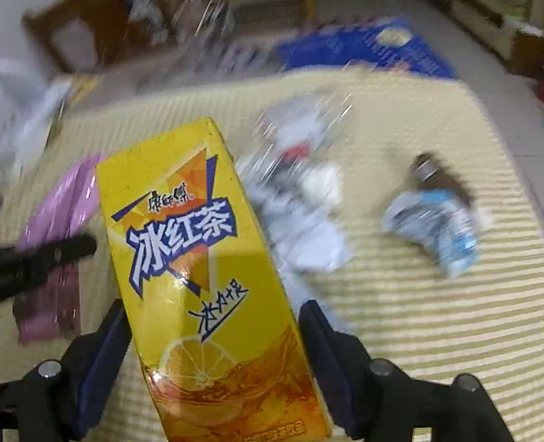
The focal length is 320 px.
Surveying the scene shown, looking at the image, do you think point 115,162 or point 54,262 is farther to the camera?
point 54,262

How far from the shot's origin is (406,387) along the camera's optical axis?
0.073 metres

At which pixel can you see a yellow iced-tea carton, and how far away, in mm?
[203, 283], 106 mm

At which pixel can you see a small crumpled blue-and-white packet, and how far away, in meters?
(435, 226), 0.226 meters

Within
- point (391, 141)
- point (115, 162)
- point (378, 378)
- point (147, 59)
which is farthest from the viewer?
point (147, 59)

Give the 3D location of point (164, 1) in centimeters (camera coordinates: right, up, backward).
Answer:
(-29.7, 68.3, -77.0)

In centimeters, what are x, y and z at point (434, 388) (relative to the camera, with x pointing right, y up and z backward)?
(5.0, -4.8, -7.6)

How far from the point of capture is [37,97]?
1.457 feet

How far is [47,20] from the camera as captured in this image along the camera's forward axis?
0.548m

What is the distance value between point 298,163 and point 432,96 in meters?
0.238

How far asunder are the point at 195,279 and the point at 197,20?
58.58 inches

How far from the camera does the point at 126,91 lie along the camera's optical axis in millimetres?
490

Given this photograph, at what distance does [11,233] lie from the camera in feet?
1.035

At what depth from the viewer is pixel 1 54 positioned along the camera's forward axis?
1.529 ft

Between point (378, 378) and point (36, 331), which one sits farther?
point (36, 331)

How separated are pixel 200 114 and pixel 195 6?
1207mm

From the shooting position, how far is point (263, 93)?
40.6 centimetres

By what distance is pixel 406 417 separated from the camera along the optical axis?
6.3 cm

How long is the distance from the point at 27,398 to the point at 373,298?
0.231 metres
